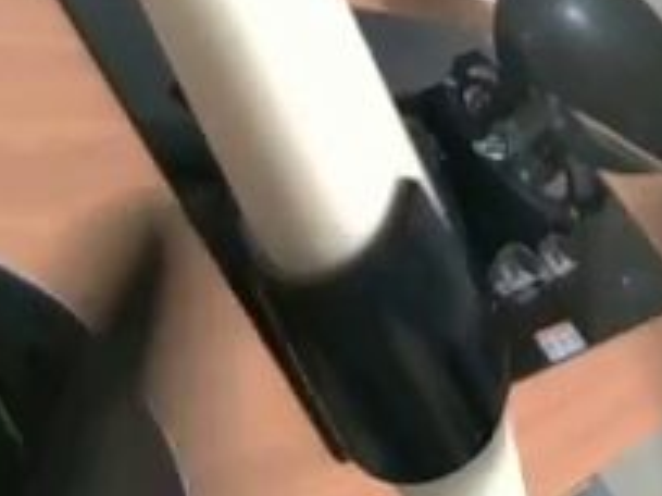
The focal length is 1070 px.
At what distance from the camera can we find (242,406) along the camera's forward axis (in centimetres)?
59.5

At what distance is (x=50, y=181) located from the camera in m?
0.61

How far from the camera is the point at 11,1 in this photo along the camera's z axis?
687 millimetres

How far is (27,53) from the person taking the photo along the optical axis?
0.67 meters
